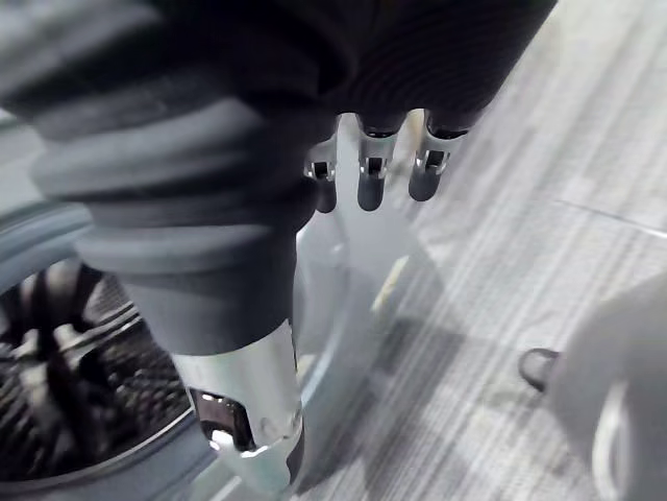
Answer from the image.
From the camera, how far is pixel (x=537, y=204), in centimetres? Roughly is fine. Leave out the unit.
56
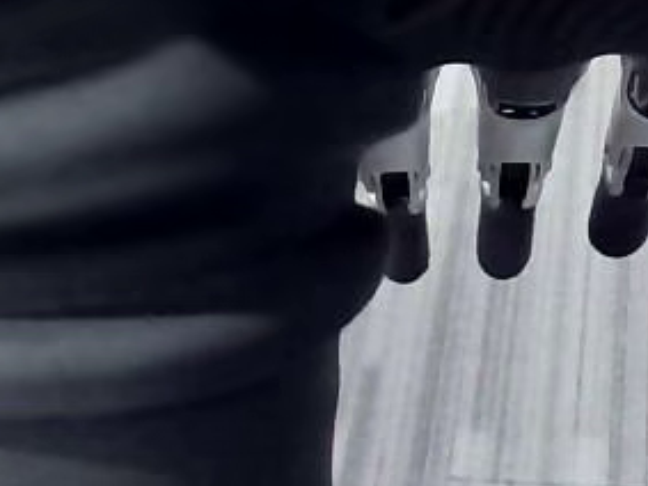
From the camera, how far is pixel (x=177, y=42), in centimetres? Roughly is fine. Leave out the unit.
5
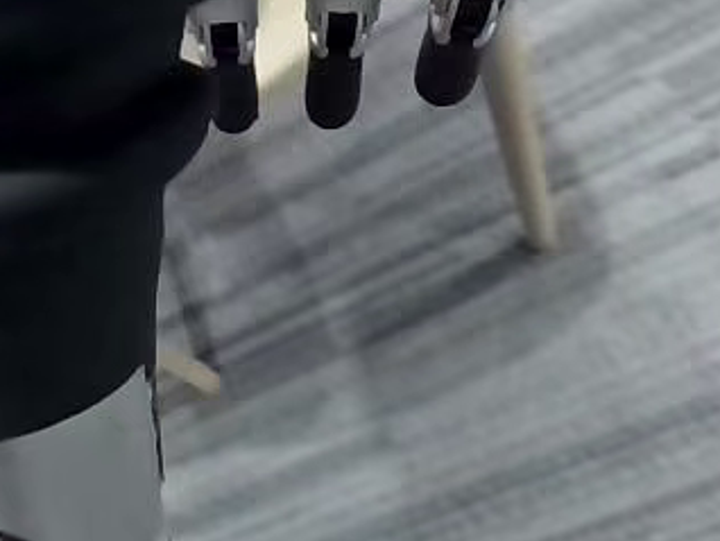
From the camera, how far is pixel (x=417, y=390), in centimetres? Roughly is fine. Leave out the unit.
66
